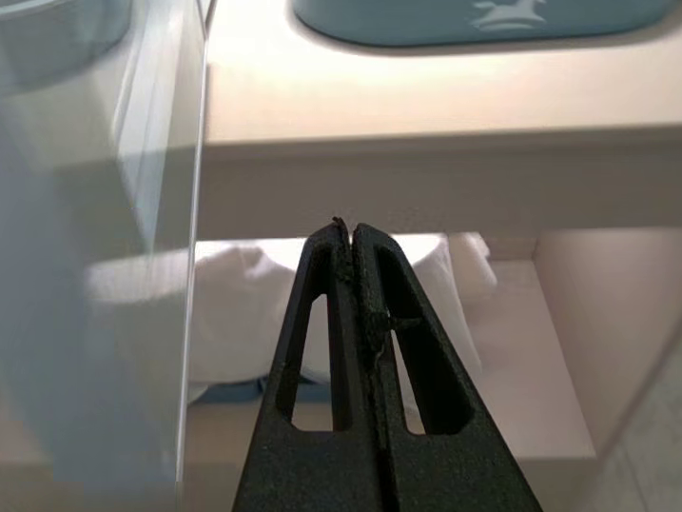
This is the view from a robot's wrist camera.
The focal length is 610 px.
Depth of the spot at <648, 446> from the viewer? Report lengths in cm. 124.3 cm
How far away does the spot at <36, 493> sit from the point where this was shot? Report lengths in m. 0.841 m
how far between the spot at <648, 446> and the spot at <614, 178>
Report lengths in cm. 96.9 cm
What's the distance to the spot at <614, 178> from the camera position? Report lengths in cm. 47.5 cm
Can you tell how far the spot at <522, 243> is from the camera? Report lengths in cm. 101.0 cm
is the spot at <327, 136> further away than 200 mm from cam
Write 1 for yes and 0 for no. 1
